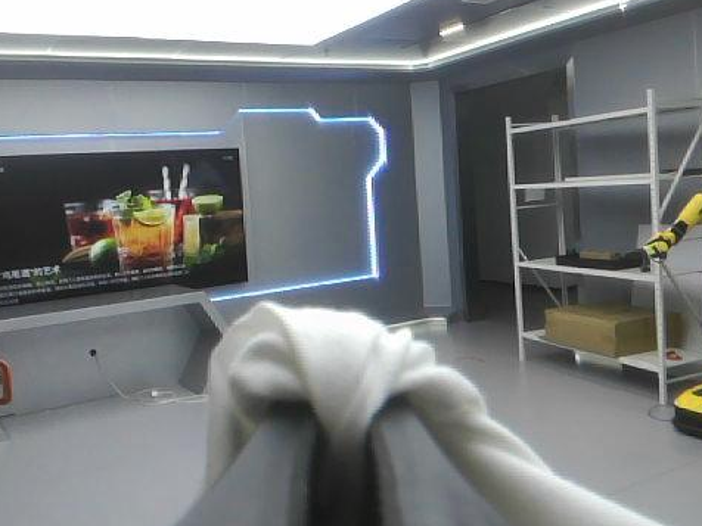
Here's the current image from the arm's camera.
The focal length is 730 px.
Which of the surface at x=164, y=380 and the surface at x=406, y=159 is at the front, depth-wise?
surface at x=164, y=380
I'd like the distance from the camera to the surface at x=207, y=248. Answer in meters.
5.64
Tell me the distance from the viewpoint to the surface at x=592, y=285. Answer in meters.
5.64
